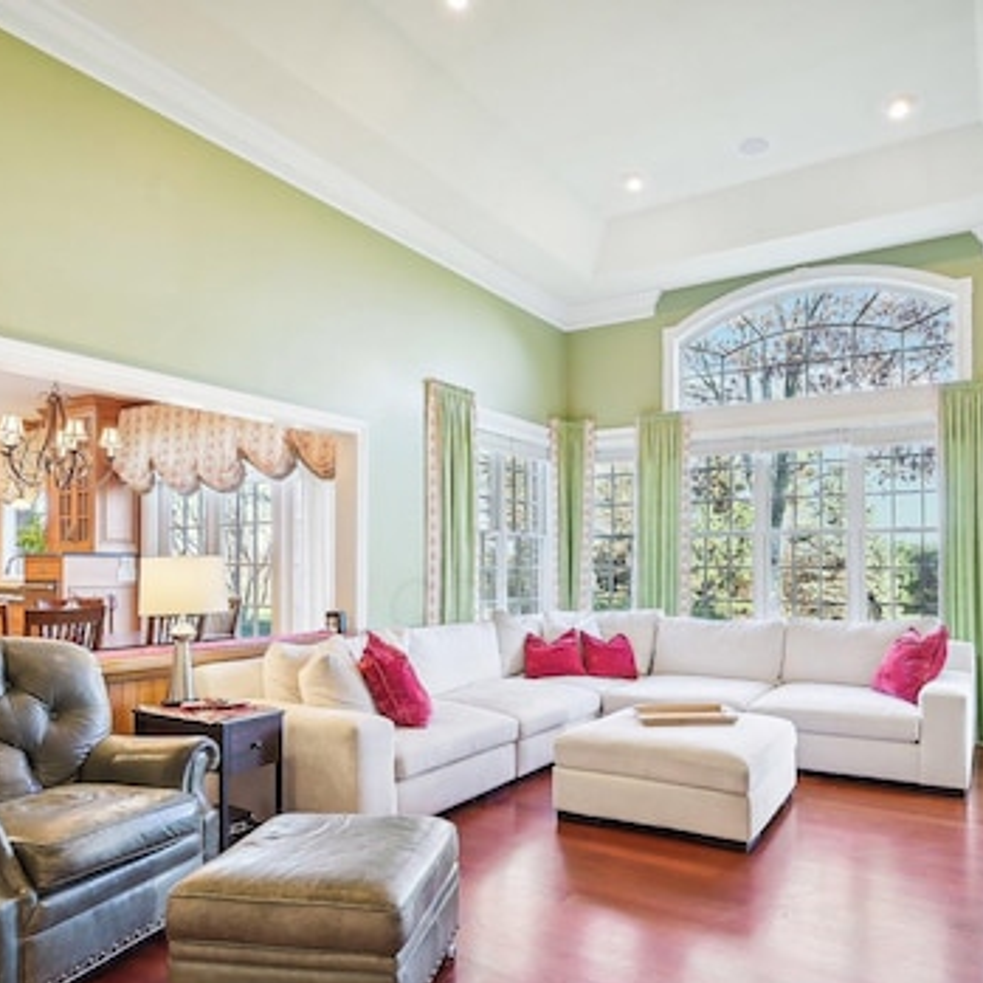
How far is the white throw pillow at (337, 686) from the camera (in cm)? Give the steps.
Edges: (300, 694), (370, 694)
True size ≈ 32.0 cm
Size in pixels = 370 - 300 = 70 px
Focal length ≈ 810 px
Depth = focal length * true size / size in pixels = 810 * 32.0 / 70 = 370.3 cm
